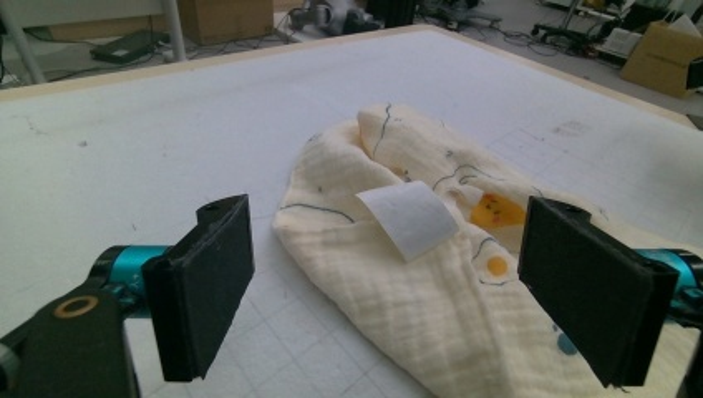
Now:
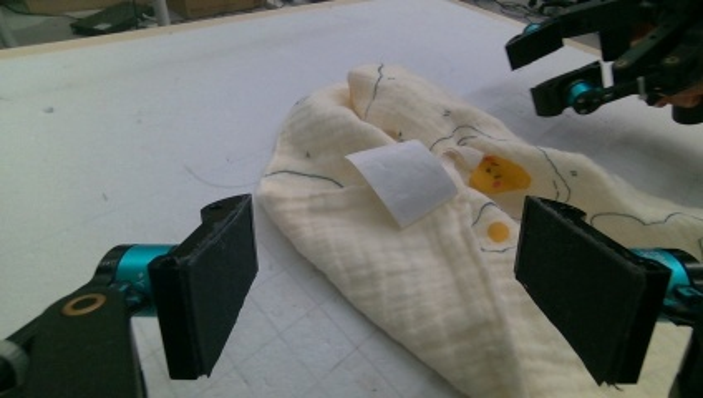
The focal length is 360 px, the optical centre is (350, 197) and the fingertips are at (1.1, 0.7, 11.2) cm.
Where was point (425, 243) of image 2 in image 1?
[428, 276]
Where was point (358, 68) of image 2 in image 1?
[368, 108]
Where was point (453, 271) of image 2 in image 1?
[454, 303]
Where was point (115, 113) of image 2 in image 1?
[142, 147]
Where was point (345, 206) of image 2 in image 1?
[355, 240]
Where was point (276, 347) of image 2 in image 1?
[290, 371]
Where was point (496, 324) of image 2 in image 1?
[493, 354]
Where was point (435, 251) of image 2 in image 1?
[437, 284]
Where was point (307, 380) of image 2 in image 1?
out of view
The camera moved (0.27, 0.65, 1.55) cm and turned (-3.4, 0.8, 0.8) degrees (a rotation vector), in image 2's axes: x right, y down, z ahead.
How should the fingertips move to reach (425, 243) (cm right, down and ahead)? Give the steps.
In image 1: (428, 276)
Lens distortion: small
Without the rotation = (428, 276) rotated by (3.4, -0.8, -0.8) degrees = (423, 253)
Parallax in y = 253 - 243 = 10 px
Pixels from centre = 253 - 197 = 56 px
Depth = (focal length · move down - pixels from centre · move ahead) / parallax = (360 · 0.65 - 56 · 1.55) / 10 = (234 - 86.8) / 10 = 147.2 / 10 = 14.7 cm
Right of the camera = (x - centre x) · depth / focal length = (425 - 350) · 14.7 / 360 = 3.1 cm
Down from the camera = (y - centre y) · depth / focal length = (243 - 197) · 14.7 / 360 = 1.9 cm
From the fingertips = (right, down, depth) - fingertips = (3.1, 1.9, 14.7) - (1.1, 0.7, 11.2) = (2.0, 1.2, 3.5) cm
Between the fingers? no
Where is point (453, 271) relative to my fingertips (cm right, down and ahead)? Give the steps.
In image 1: (454, 303)
Lens distortion: small
Without the rotation = (454, 303) rotated by (3.4, -0.8, -0.8) degrees = (448, 278)
Parallax in y = 278 - 271 = 7 px, too small to triangulate
Estimated depth ≈ 14.8 cm
Right of the camera = (x - centre x) · depth / focal length = (453 - 350) · 14.8 / 360 = 4.2 cm
Down from the camera = (y - centre y) · depth / focal length = (271 - 197) · 14.8 / 360 = 3.0 cm
From the fingertips = (right, down, depth) - fingertips = (4.2, 3.0, 14.8) - (1.1, 0.7, 11.2) = (3.1, 2.3, 3.6) cm
Between the fingers? no
